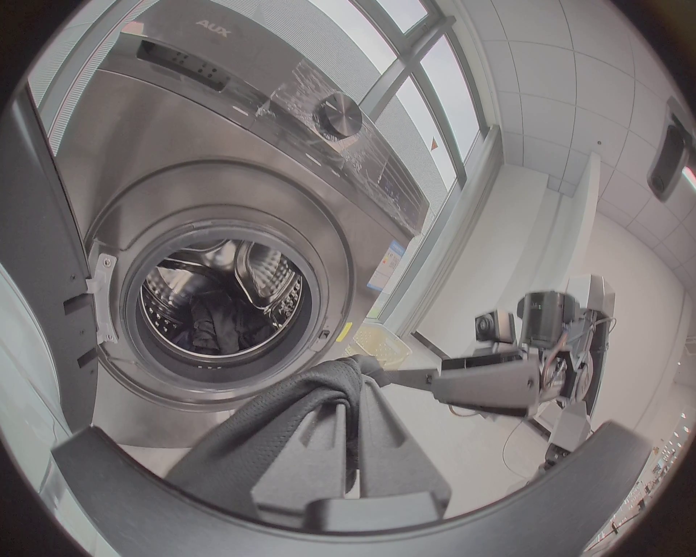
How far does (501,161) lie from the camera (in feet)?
6.268

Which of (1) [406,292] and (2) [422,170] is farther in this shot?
(1) [406,292]

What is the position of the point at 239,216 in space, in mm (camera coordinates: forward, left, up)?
(202, 130, 74)

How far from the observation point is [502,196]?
198.7cm

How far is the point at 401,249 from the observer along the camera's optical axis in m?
0.408

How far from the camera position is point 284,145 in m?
0.180

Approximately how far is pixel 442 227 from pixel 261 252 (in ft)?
6.441

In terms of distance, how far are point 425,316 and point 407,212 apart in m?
2.305

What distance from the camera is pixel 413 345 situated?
2.104 metres

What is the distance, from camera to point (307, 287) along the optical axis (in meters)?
0.317

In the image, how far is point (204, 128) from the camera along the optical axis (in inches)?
4.97

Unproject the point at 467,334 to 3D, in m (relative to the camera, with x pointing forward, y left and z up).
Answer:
(2.067, -1.506, -0.710)

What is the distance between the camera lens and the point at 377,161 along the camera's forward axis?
10.28 inches

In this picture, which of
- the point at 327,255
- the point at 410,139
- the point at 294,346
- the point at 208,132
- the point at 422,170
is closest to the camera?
the point at 208,132

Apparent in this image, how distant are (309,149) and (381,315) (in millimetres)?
2079

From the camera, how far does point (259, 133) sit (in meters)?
0.159

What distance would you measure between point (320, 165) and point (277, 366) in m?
0.368

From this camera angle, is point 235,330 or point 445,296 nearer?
point 235,330

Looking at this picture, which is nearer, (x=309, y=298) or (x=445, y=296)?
(x=309, y=298)

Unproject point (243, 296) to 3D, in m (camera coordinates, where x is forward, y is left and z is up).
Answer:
(0.525, 0.316, -0.058)

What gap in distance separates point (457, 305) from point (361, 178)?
244.3 cm

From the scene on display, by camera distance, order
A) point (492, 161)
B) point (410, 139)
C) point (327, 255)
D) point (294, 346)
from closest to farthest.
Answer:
1. point (327, 255)
2. point (294, 346)
3. point (410, 139)
4. point (492, 161)

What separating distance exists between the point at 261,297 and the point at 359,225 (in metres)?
0.450
